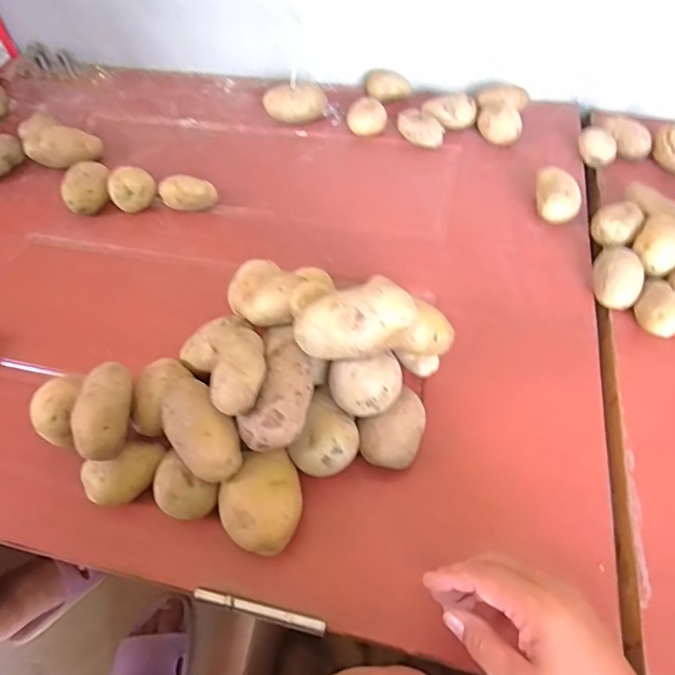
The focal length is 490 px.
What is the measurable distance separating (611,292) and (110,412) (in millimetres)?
501

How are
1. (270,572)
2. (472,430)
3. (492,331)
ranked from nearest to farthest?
1. (270,572)
2. (472,430)
3. (492,331)

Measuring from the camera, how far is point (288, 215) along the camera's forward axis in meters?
0.650

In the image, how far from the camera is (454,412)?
477 millimetres

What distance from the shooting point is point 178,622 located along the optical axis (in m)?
0.713

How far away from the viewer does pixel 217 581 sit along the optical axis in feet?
1.267

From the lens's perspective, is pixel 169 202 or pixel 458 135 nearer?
pixel 169 202

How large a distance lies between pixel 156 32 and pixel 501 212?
2.280ft

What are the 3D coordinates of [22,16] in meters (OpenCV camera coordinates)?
(-0.553, -0.563, 0.863)

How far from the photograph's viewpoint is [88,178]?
63.0 cm

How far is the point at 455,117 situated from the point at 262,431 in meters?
0.563

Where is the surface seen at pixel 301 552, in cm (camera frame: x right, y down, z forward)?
(-2.9, 17.5, 40.1)

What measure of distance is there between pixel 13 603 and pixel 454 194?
820 mm

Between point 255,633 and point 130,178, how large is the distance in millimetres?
557

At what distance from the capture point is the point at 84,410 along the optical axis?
390mm

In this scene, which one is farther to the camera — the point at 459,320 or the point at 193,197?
the point at 193,197

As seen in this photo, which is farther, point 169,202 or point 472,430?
point 169,202

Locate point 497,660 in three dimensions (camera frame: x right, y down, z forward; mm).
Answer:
(94, 189, 288)

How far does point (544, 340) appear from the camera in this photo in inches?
20.41

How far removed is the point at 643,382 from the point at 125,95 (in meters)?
0.892

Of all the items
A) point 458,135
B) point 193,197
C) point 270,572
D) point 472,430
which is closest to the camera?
point 270,572

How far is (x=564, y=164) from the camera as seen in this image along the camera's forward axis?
671 millimetres

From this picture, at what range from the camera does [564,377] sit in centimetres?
49.0
